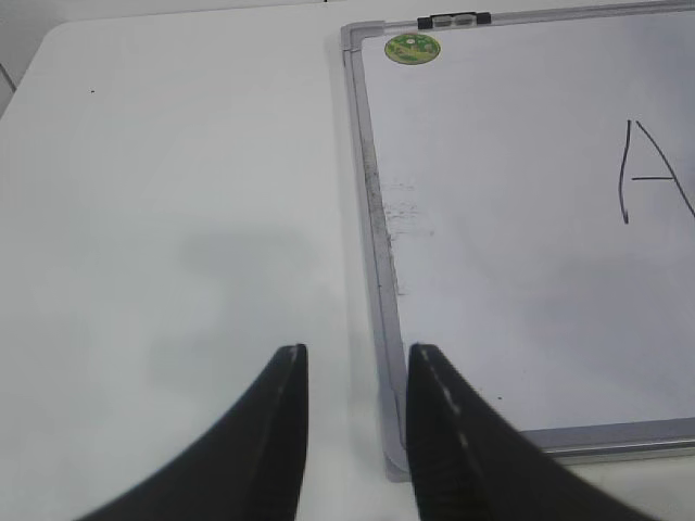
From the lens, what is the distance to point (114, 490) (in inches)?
11.38

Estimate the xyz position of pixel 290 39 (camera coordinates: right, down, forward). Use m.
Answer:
(-0.059, -0.213, 0.562)

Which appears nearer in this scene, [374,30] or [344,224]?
[344,224]

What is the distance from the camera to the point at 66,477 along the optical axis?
0.29 m

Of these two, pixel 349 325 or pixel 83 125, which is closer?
pixel 349 325

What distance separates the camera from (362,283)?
367 mm

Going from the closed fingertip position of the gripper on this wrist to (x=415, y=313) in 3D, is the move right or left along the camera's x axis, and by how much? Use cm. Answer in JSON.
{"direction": "right", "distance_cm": 4.2}

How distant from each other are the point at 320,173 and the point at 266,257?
0.09 m

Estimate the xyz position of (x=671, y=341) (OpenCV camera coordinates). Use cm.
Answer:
(19.8, 6.0, 32.8)

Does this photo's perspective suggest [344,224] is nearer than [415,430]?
No

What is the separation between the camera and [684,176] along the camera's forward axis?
0.41m

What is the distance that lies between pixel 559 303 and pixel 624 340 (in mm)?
42

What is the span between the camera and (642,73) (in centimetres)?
49.7

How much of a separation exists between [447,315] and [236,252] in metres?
0.16

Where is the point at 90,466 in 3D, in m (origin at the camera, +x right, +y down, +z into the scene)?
(-0.142, 0.124, 0.298)

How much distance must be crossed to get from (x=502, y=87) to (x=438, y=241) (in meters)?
0.20

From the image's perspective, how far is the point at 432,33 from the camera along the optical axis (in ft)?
1.82

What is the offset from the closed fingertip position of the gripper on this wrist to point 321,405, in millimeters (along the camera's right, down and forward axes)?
(-18, 60, 194)

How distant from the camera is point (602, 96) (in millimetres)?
479

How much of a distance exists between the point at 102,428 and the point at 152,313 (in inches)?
3.05

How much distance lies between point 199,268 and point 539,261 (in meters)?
0.24

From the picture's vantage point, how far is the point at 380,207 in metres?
0.41

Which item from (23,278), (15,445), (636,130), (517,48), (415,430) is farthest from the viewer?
(517,48)

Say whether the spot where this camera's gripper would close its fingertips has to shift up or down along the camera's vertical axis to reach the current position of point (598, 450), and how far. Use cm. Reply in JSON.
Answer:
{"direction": "down", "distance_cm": 7.6}

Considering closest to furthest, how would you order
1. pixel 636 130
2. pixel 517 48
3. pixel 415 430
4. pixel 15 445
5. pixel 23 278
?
1. pixel 415 430
2. pixel 15 445
3. pixel 23 278
4. pixel 636 130
5. pixel 517 48

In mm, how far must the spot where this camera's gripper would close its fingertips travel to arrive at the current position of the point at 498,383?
219

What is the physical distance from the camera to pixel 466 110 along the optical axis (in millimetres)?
476
